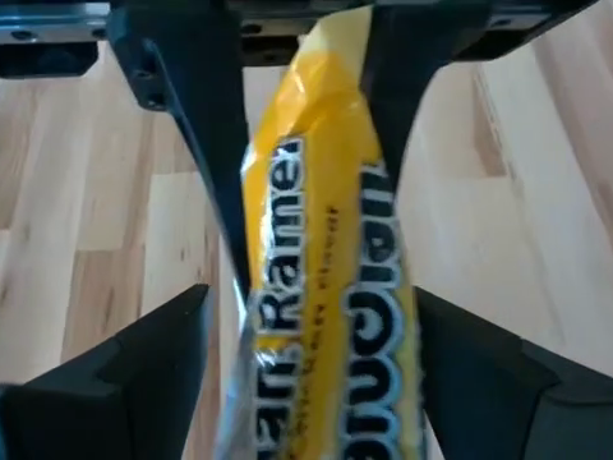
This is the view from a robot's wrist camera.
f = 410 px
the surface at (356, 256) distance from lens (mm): 74
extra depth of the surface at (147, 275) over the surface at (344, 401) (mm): 163
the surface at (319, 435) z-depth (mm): 70
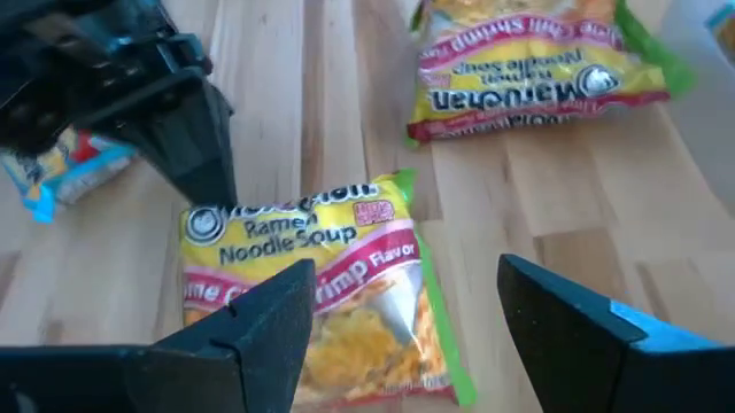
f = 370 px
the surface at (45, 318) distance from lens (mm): 246
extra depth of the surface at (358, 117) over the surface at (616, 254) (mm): 75
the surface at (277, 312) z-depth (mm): 75
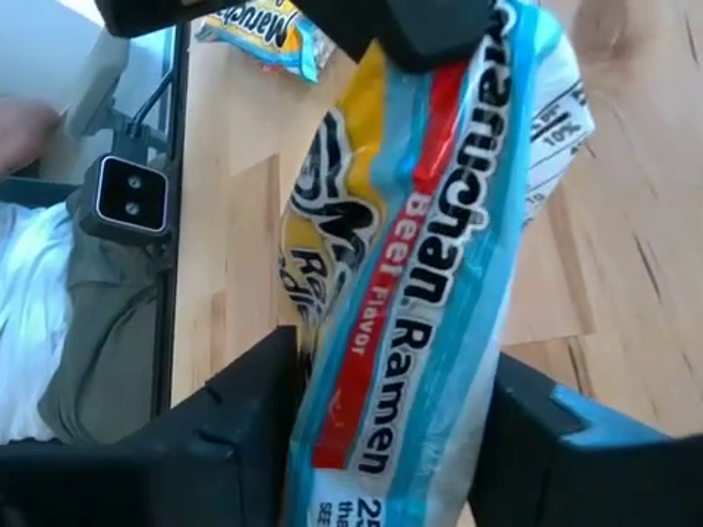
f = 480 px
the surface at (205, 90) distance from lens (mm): 324
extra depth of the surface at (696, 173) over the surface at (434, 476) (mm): 62
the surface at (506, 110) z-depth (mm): 63
